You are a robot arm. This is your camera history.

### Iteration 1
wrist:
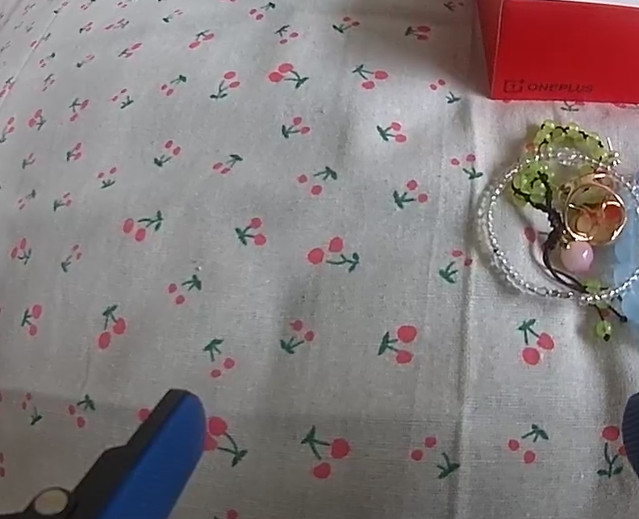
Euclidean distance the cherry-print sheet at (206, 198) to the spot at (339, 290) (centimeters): 6.7

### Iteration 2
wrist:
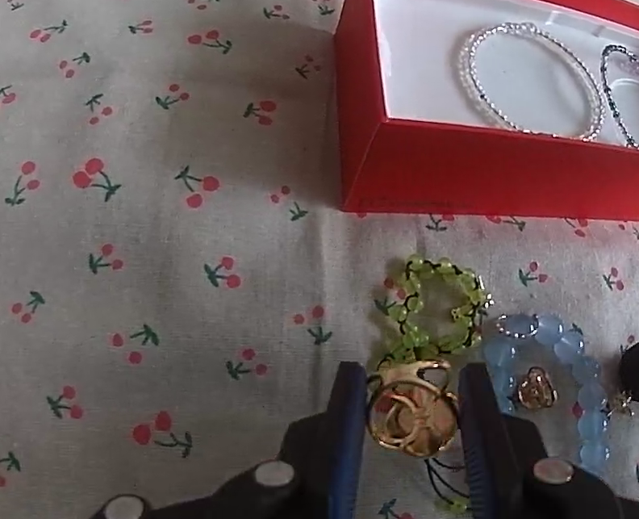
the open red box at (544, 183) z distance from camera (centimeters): 16.4
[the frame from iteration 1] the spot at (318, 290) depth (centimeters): 17.3

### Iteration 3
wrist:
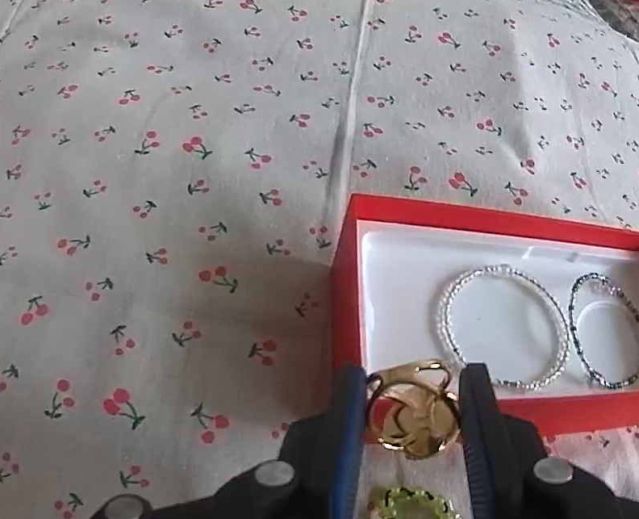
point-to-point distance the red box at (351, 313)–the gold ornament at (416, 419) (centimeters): 7.3
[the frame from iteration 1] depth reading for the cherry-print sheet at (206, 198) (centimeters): 19.5
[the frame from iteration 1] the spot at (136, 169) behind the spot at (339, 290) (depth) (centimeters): 4.0
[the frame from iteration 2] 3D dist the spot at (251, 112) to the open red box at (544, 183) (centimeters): 11.2
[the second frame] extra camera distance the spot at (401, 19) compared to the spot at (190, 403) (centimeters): 2.9
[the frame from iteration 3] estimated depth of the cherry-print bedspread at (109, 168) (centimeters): 25.9
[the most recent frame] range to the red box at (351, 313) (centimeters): 18.8
